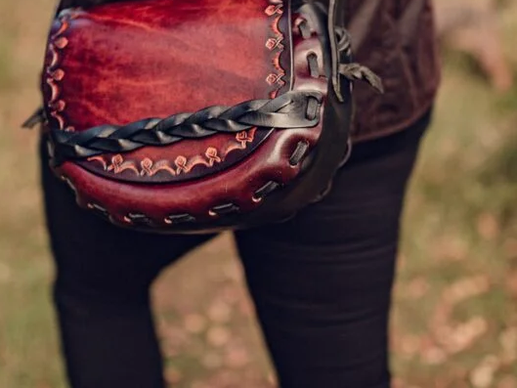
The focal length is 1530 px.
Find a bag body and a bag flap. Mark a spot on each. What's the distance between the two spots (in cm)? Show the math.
Bag body: at (189, 82), depth ≈ 140.1 cm
Bag flap: at (169, 72), depth ≈ 141.1 cm
Difference in the image plane ≈ 2.0 cm
Depth difference = 141.1 - 140.1 = 1.0 cm
Distance = sqrt(difference in the image plane^2 + depth difference^2) = sqrt(2.0^2 + 1.0^2) = 2.2 cm
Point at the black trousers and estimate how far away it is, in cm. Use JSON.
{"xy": [281, 272], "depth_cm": 150.9}
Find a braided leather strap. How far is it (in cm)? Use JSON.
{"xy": [192, 126], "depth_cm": 137.7}
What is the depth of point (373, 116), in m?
1.510
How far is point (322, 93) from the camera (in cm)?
136.8
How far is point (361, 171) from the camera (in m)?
1.514
